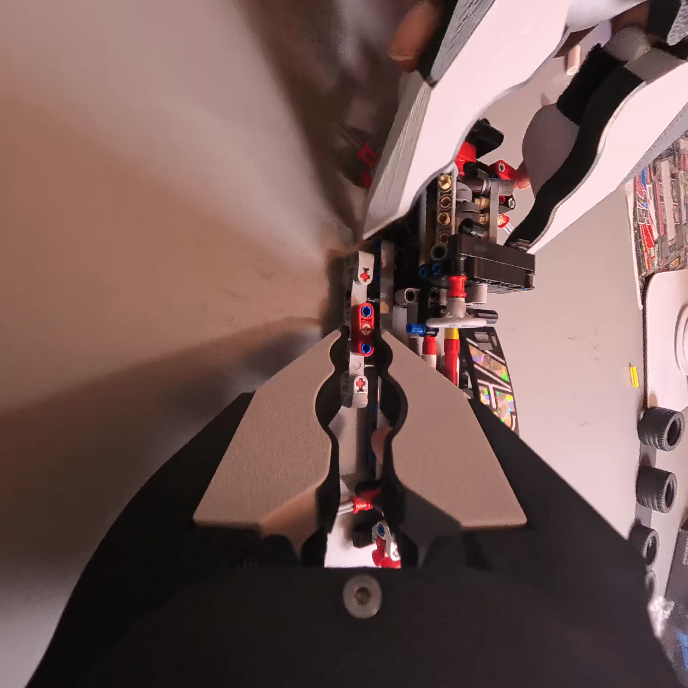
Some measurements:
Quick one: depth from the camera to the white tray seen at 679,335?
357 millimetres
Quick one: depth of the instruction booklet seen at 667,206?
349 millimetres
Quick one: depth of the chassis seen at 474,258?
133 millimetres
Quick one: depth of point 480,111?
115 millimetres
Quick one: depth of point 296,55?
154 millimetres
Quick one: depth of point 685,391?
381 millimetres
